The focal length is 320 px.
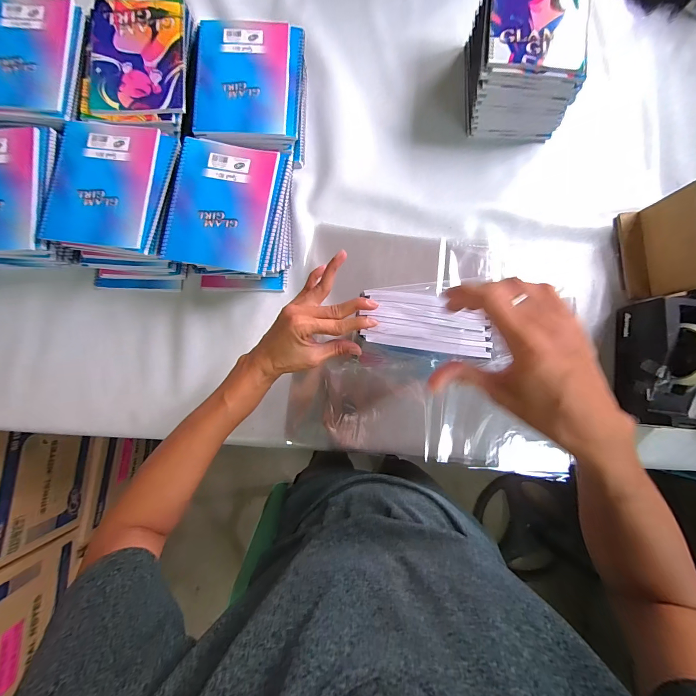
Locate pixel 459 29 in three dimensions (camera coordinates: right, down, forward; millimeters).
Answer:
(222, -633, 633)

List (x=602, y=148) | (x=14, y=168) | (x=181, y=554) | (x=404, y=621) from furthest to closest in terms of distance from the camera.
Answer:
(x=181, y=554) > (x=602, y=148) > (x=14, y=168) > (x=404, y=621)

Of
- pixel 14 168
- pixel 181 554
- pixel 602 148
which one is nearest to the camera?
pixel 14 168

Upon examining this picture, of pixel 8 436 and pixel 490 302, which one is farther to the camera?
pixel 8 436

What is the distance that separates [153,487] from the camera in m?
0.31

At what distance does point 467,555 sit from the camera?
28.8 cm

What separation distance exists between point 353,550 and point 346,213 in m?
0.53

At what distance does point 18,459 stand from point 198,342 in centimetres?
54.3

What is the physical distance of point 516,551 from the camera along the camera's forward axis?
52.77 inches

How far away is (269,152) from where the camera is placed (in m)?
0.51

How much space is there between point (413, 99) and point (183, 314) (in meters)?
0.60

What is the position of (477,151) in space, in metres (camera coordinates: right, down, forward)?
(0.245, -0.371, 0.602)

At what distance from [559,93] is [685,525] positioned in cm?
132.6

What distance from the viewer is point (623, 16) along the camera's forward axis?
0.65 metres

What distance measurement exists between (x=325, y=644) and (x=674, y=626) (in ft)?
0.92

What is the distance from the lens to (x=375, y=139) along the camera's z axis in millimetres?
611

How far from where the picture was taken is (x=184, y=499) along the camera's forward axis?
1.100ft

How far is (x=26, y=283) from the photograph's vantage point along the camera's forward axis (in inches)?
22.21

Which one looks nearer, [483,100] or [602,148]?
[483,100]

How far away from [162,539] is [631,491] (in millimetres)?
408

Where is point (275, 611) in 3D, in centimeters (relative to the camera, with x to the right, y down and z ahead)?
(-5.2, 18.7, 22.7)

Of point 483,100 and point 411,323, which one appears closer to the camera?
point 411,323

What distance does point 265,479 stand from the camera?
136.9 centimetres
